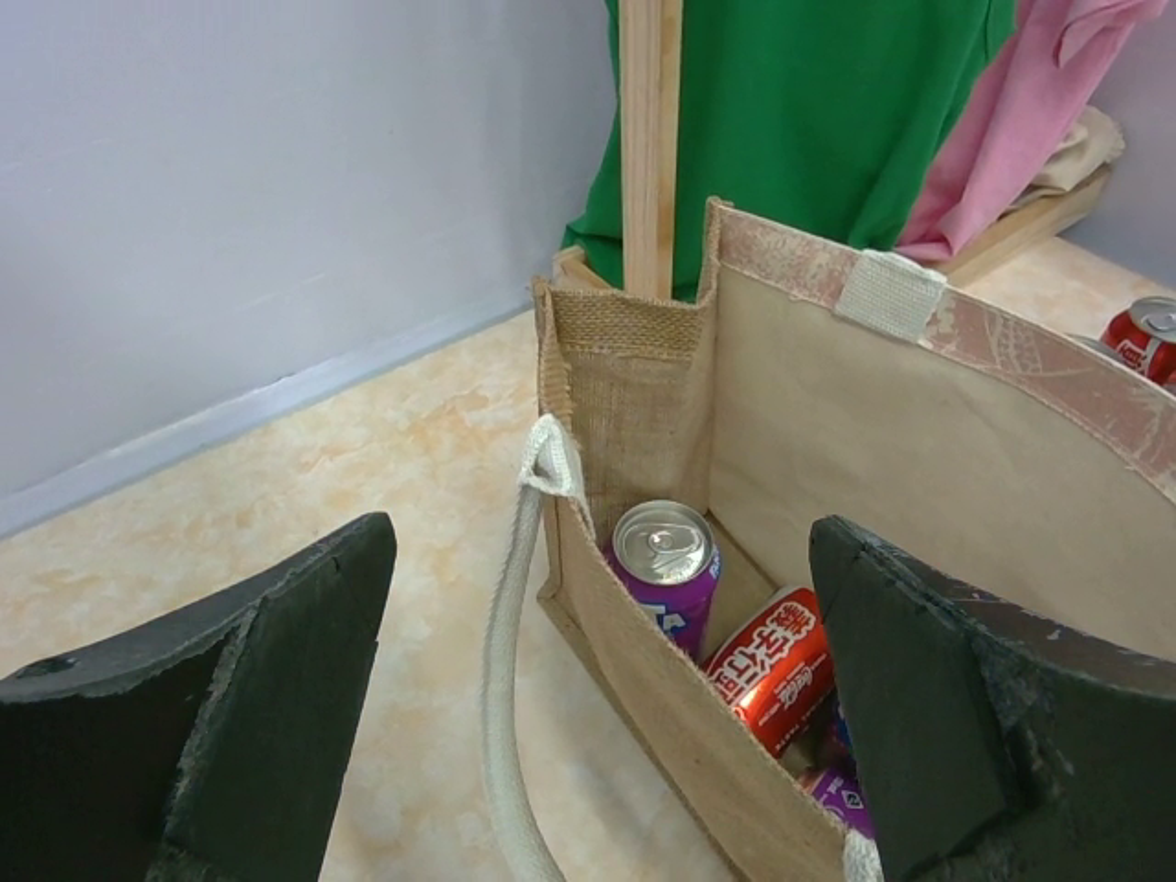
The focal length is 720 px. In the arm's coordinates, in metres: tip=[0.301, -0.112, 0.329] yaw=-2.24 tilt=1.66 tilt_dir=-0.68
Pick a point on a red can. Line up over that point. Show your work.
Red can: pixel (781, 667)
Going straight down, the gripper lands: below the image
Offset right in the image: about 0.079 m
Offset up in the image: about 0.097 m
Image right, in the arm's axes = (cos(yaw), sin(yaw)) = (cos(-2.24), sin(-2.24)) = (-0.620, -0.784)
Image up, in the arm's axes = (-sin(yaw), cos(yaw)) = (0.784, -0.620)
Move = offset right * image right + offset up * image up = 0.079 * (-0.620, -0.784) + 0.097 * (0.784, -0.620) = (0.027, -0.122) m
Goal = tip + move = (0.301, -0.112) + (0.027, -0.122) = (0.328, -0.234) m
Length of the move = sqrt(0.027^2 + (-0.122)^2) = 0.125 m
Lined up already (within 0.02 m)? 0.125 >= 0.02, so no
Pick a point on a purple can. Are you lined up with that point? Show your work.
Purple can: pixel (666, 568)
Going straight down, the gripper lands: below the image
Offset right in the image: about 0.019 m
Offset up in the image: about 0.128 m
Image right, in the arm's axes = (cos(yaw), sin(yaw)) = (cos(-2.24), sin(-2.24)) = (-0.620, -0.784)
Image up, in the arm's axes = (-sin(yaw), cos(yaw)) = (0.784, -0.620)
Move = offset right * image right + offset up * image up = 0.019 * (-0.620, -0.784) + 0.128 * (0.784, -0.620) = (0.089, -0.094) m
Goal = tip + move = (0.301, -0.112) + (0.089, -0.094) = (0.390, -0.206) m
Length of the move = sqrt(0.089^2 + (-0.094)^2) = 0.129 m
Lined up (within 0.02 m)? 0.129 >= 0.02, so no
